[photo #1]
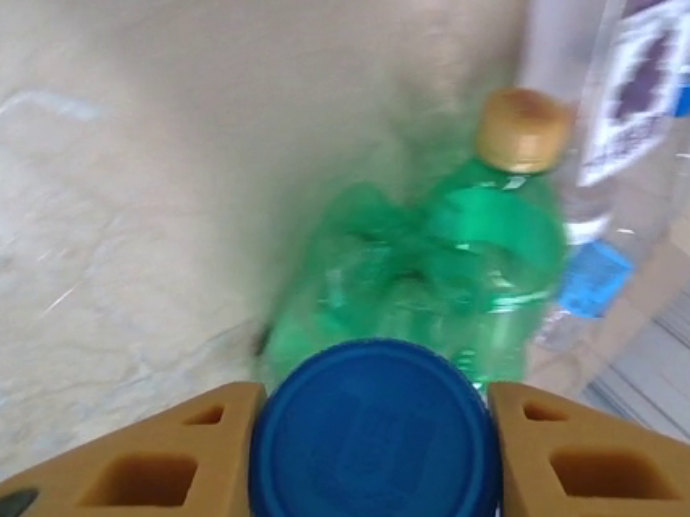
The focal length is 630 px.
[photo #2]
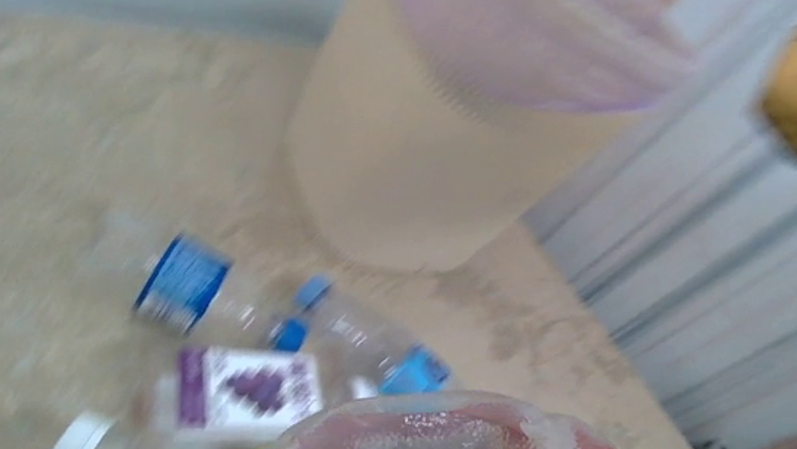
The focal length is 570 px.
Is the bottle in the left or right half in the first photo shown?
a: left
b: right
b
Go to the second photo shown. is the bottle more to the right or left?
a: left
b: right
a
